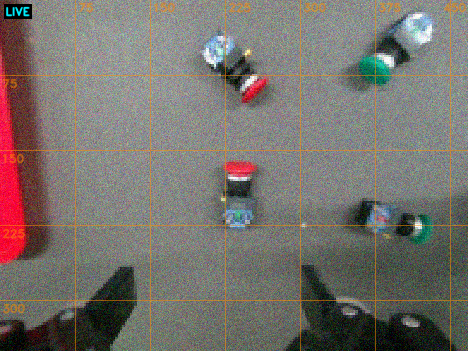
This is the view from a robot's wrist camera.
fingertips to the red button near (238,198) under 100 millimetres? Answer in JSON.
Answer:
{"result": false}
